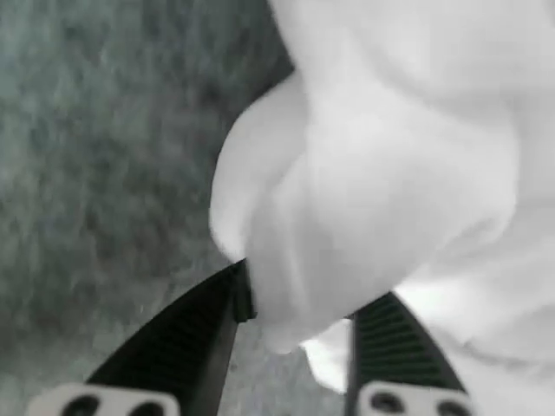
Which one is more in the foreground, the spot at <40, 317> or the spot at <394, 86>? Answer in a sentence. Measured from the camera, the closer of the spot at <40, 317> and the spot at <394, 86> is the spot at <394, 86>.
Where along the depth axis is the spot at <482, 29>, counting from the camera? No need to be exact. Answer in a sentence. The photo places the spot at <482, 29> at a depth of 111 mm.
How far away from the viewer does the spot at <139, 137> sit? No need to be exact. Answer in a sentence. The distance between the lens and the spot at <139, 137> is 135 mm.
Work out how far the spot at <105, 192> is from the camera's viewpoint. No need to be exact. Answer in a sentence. The spot at <105, 192> is at a depth of 145 mm.
